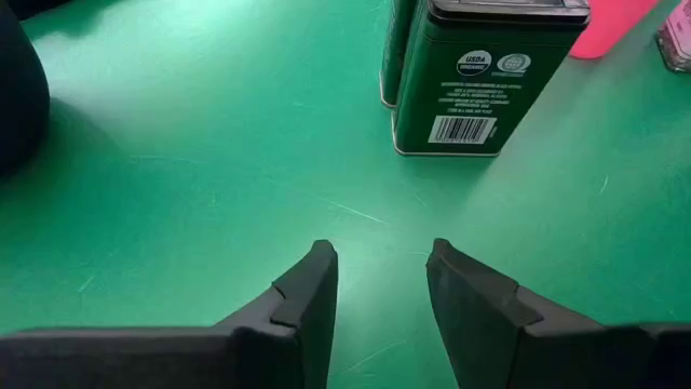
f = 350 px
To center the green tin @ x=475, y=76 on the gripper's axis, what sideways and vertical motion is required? 4.1 centimetres to the right, then 5.3 centimetres up
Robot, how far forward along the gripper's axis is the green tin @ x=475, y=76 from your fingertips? approx. 5.3 centimetres
